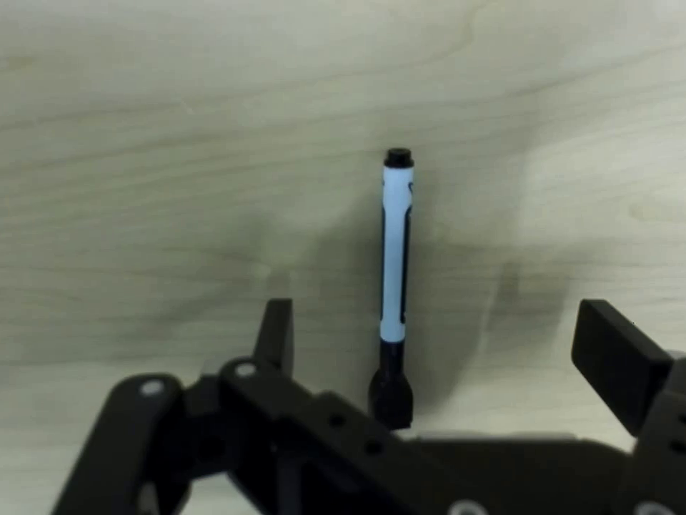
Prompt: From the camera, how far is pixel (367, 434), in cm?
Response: It's 8.8 centimetres away.

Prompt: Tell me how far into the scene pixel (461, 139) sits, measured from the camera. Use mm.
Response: 197 millimetres from the camera.

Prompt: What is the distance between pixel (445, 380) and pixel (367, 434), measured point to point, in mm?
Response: About 167 millimetres apart.

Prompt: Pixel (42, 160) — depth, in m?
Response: About 0.161 metres from the camera.

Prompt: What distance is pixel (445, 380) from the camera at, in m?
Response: Around 0.247 metres.

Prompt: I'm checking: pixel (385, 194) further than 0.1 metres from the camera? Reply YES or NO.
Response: YES

